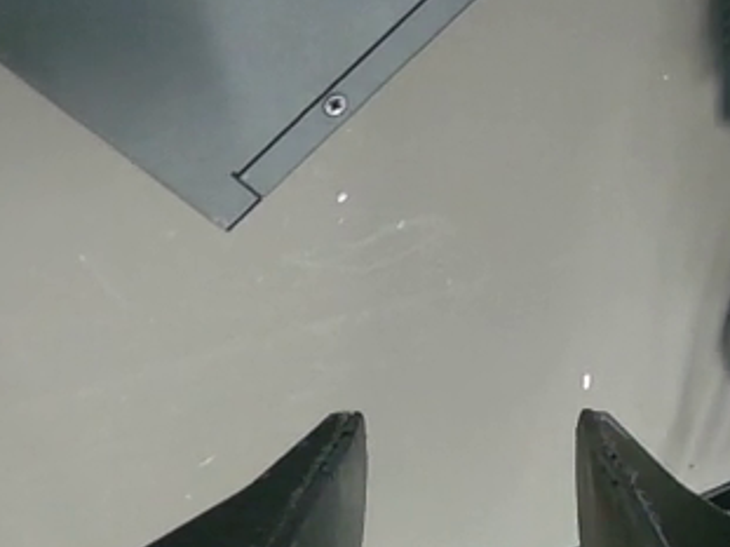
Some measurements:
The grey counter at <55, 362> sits 232 mm from the camera.
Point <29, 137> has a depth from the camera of 196 mm.
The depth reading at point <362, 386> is 284 mm.
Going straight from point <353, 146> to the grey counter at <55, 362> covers 90 mm.
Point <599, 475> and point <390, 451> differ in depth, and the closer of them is point <599, 475>.
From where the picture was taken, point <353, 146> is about 229 mm away.
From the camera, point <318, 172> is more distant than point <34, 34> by 70 mm.
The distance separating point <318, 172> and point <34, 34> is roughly 84 mm.
